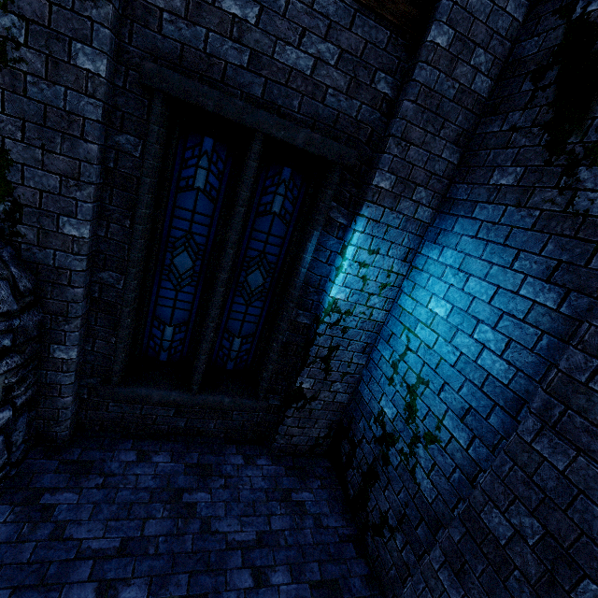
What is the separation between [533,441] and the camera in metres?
2.16

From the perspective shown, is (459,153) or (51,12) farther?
(459,153)

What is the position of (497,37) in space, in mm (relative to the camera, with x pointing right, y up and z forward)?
(2163, 2845, 3258)

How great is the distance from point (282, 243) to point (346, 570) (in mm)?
4223

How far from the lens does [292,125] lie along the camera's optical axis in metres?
3.27

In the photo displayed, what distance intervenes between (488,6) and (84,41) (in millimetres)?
3929

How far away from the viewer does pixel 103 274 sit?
11.5 feet

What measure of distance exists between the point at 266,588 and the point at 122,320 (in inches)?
135

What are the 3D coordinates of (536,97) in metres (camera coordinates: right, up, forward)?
(2.41, 2.04, 3.03)

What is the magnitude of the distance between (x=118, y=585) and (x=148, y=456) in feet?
4.78

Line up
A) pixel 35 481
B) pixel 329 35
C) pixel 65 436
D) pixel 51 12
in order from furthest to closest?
pixel 65 436, pixel 35 481, pixel 329 35, pixel 51 12

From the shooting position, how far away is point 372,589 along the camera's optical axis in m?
3.56

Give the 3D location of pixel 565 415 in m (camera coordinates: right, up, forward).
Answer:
(1.81, -0.79, 2.03)

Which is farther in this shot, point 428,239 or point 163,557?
point 428,239

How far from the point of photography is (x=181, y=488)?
3.93 metres

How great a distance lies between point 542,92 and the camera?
2988mm

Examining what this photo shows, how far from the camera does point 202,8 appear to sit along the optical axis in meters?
2.83

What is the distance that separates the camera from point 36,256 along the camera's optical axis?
120 inches

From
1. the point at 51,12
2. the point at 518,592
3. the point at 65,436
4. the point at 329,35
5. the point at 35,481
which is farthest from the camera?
the point at 65,436

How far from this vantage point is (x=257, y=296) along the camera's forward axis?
4461 millimetres

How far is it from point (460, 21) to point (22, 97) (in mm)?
4246

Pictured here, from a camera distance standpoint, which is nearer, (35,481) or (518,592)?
(518,592)

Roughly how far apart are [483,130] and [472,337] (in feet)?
8.19
